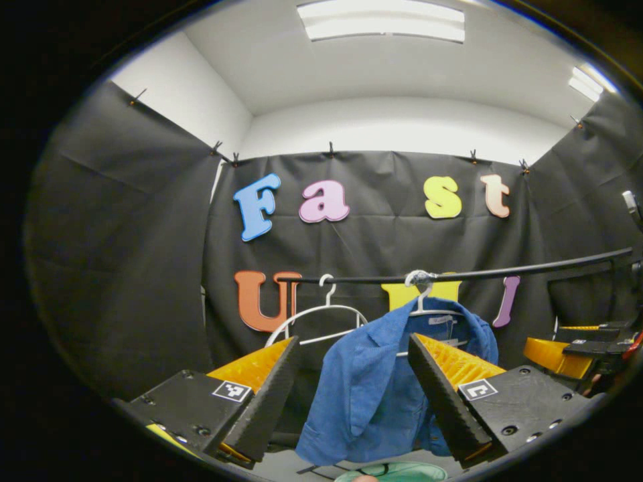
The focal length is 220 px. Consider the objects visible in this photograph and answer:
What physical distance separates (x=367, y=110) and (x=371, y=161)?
1.40 meters

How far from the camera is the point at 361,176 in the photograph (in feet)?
3.10

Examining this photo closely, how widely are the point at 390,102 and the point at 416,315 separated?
2.35 metres

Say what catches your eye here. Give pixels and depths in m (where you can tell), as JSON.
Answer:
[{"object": "pale green hamper", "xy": [399, 472]}, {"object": "bare white hanger", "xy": [315, 321]}, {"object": "black rail", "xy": [533, 269], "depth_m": 0.206}, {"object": "blue jacket", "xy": [372, 382], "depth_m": 0.267}]

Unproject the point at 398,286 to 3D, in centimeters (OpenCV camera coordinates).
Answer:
(27.8, 19.0, 73.5)

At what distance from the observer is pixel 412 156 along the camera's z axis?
92.7cm

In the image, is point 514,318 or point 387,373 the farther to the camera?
point 514,318

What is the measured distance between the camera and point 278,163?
3.454ft

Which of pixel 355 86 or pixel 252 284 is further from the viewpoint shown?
pixel 355 86

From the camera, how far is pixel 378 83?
1598mm

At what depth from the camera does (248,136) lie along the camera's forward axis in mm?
2235

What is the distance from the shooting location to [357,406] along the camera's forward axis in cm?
24.7

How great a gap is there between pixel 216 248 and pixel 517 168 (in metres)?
1.55

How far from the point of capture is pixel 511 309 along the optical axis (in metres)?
0.60

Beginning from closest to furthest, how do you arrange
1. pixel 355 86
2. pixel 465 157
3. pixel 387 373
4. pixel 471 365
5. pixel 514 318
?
pixel 471 365, pixel 387 373, pixel 514 318, pixel 465 157, pixel 355 86

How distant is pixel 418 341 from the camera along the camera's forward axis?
0.403 ft

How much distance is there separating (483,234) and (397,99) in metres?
1.99

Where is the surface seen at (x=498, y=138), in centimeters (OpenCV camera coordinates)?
(149.1, -106.3, 119.1)
